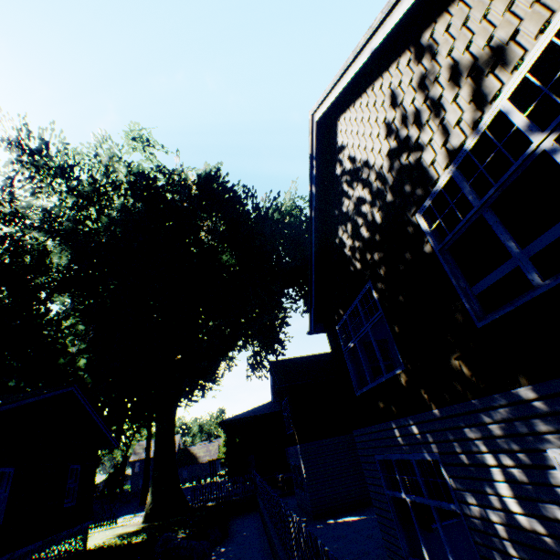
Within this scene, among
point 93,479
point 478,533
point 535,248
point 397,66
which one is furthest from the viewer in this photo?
point 93,479

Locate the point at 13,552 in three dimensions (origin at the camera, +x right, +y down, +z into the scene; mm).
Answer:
(-9087, 9266, 9974)

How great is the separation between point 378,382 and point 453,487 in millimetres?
2356

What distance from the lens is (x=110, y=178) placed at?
24.7 metres

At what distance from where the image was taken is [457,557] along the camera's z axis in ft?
24.3

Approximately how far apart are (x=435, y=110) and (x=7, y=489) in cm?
1611

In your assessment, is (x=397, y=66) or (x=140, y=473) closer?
(x=397, y=66)

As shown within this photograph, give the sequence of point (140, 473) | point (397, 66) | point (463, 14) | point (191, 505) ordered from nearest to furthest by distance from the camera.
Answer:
point (463, 14), point (397, 66), point (191, 505), point (140, 473)

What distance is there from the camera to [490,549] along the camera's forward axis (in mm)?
4205

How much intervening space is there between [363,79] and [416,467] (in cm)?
799

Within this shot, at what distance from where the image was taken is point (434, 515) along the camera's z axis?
5.44m

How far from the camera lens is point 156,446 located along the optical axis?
22.0 meters

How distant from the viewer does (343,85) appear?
6251mm

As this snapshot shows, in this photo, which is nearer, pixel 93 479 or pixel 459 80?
pixel 459 80

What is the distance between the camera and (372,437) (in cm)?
755

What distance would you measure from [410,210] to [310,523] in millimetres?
16715

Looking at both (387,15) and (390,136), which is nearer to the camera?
(387,15)

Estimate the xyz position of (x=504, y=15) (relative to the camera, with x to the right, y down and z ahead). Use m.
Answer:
(2.48, -2.92, 3.22)

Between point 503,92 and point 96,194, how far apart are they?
88.4 feet

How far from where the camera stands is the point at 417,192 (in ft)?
16.1

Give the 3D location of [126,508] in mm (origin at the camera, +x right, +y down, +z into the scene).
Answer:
(-17286, 25699, 33035)

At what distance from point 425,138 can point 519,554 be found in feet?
19.1

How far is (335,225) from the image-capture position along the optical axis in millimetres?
8468
